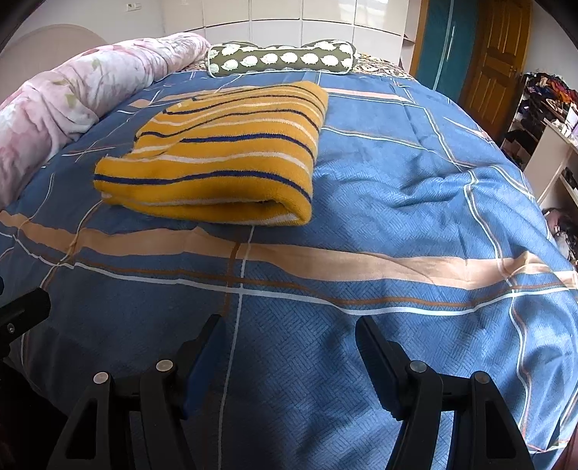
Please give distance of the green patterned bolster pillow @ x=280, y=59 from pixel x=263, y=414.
Straight-line distance, the green patterned bolster pillow @ x=280, y=59 to pixel x=263, y=414: 70.0 centimetres.
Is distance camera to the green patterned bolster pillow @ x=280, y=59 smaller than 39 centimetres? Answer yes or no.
No.
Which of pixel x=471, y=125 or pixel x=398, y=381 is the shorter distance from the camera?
Between pixel x=471, y=125 and pixel x=398, y=381, the one that comes first in depth is pixel x=398, y=381.
